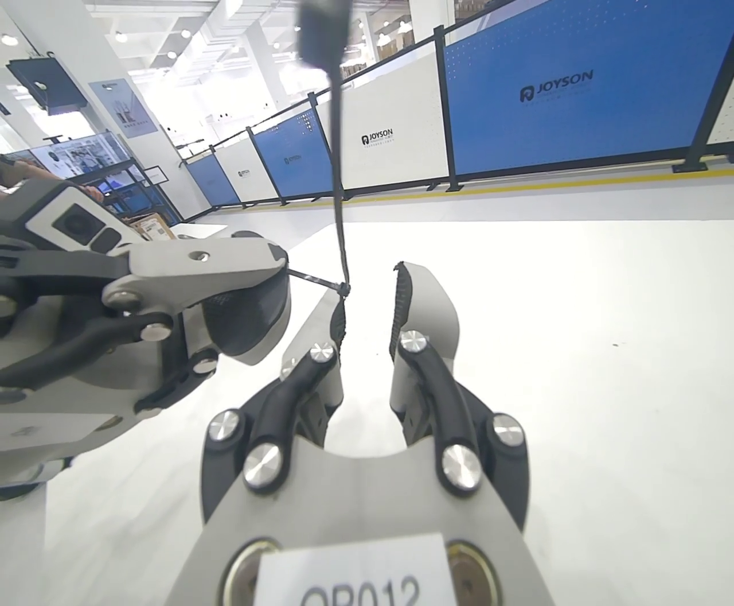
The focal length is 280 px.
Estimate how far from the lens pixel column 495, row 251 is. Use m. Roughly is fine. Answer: 0.36 meters
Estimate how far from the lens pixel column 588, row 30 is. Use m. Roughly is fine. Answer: 1.43 meters
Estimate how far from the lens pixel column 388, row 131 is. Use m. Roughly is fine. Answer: 2.38 meters
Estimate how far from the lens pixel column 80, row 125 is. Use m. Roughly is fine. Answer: 3.74 meters
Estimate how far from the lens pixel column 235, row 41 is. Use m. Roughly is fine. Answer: 4.86 meters
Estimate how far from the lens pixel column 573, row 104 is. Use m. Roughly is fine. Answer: 1.65 meters
